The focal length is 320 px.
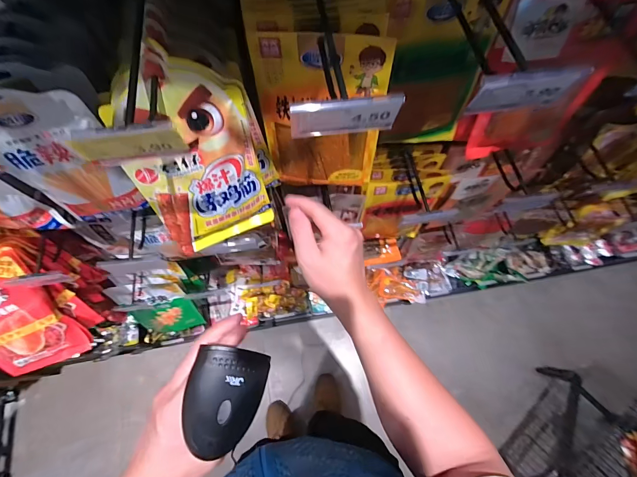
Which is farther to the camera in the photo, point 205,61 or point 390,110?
point 205,61

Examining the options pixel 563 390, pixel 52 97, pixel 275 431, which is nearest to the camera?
pixel 52 97

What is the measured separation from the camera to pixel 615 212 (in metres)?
0.996

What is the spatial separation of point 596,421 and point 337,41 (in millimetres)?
1862

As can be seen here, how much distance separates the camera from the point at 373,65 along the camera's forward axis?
0.380 meters

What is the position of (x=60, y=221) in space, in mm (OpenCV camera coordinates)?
(-418, -27, 516)

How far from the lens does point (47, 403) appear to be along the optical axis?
4.604ft

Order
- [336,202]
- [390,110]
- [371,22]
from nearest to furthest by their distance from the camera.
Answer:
[390,110] < [371,22] < [336,202]

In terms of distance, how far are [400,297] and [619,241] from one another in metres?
1.062

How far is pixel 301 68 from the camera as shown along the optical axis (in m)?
0.387

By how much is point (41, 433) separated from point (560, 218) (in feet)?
7.347

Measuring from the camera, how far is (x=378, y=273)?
134.3 cm

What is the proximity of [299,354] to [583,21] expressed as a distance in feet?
4.483

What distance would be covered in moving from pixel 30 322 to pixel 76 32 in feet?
1.815

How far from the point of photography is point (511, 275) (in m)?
1.315

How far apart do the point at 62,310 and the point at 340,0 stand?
0.785 m

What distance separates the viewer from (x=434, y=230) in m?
0.948

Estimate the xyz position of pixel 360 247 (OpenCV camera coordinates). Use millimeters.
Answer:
(49, 11, 367)

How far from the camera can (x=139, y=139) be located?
271 millimetres

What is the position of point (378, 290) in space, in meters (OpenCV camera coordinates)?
(0.243, 0.213, 1.295)

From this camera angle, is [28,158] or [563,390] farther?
[563,390]

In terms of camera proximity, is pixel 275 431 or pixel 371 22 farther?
pixel 275 431

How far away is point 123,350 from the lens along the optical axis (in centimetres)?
124.8
